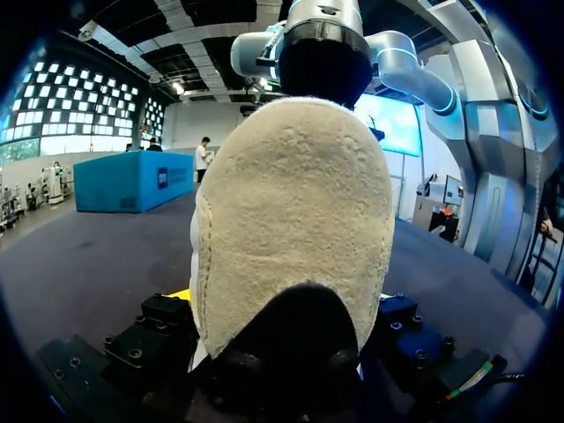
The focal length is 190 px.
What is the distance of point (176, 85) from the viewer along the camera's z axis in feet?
14.84

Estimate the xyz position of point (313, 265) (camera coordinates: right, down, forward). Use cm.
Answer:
(0.9, 1.4, 5.1)

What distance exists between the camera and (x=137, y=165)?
29.9 centimetres

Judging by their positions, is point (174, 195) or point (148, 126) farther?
point (148, 126)

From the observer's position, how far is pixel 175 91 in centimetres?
482.6

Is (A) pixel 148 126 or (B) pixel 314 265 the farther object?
(A) pixel 148 126

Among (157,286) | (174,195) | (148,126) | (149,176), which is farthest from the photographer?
(148,126)

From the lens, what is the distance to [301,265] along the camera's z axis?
5.1 cm

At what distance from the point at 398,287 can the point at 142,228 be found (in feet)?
1.21

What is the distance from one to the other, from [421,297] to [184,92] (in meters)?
7.47

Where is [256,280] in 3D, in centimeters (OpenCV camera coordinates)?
(-0.7, 1.8, 5.0)

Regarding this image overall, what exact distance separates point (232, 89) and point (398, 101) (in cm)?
564.4

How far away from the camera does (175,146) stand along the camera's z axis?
5368 mm

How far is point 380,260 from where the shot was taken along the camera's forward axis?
5.4cm

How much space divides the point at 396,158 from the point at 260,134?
3.52 m

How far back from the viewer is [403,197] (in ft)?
9.39

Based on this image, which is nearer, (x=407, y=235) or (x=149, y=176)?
(x=407, y=235)

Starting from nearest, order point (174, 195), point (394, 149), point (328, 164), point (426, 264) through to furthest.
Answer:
point (328, 164)
point (426, 264)
point (174, 195)
point (394, 149)

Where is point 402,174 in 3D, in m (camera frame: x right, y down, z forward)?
(2.007, -0.688, 2.547)

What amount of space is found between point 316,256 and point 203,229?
0.03 metres

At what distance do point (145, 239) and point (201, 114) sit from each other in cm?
666.9

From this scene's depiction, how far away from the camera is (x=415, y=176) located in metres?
2.55

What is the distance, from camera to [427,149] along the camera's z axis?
2.25 m
